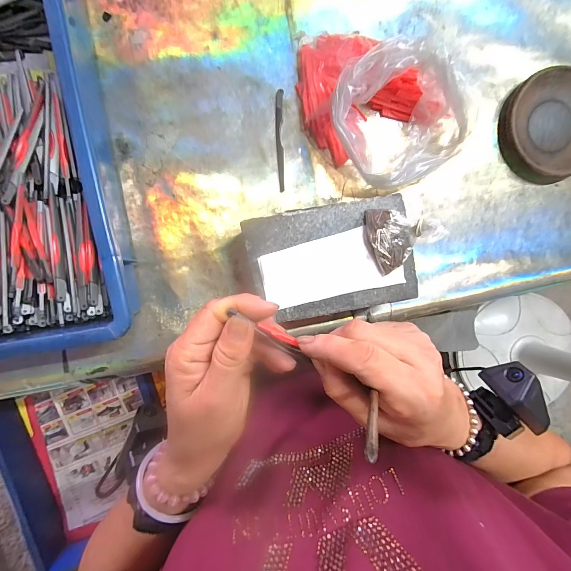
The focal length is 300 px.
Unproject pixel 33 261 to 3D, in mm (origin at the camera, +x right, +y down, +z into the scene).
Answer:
(-216, -20, 253)

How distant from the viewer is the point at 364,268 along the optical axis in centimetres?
27.0

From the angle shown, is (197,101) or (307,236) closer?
(307,236)

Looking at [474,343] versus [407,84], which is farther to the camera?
[474,343]

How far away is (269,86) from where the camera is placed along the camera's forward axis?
1.022 ft

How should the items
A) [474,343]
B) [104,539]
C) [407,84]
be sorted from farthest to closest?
[474,343]
[407,84]
[104,539]

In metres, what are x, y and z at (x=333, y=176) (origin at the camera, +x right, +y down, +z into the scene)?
(0.052, -0.118, 0.321)

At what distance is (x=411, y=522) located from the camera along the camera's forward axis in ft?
0.63

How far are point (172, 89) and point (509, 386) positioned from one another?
0.40m

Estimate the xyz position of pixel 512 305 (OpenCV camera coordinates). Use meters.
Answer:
(0.684, 0.060, 0.888)

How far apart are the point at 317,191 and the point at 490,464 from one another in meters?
0.30

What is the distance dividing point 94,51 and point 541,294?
117.7cm

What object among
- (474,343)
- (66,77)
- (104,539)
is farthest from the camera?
(474,343)

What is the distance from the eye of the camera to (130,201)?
310 millimetres

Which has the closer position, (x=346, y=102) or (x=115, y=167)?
(x=346, y=102)

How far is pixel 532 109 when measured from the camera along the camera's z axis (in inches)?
13.07

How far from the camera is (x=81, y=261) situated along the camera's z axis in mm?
255

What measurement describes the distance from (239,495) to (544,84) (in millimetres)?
505

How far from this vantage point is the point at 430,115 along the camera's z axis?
0.31 m

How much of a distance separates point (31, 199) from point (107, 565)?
0.32 m

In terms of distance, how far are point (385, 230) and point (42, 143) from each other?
0.32 metres

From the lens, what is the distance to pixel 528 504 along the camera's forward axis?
220 millimetres

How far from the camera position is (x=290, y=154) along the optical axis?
1.042 ft
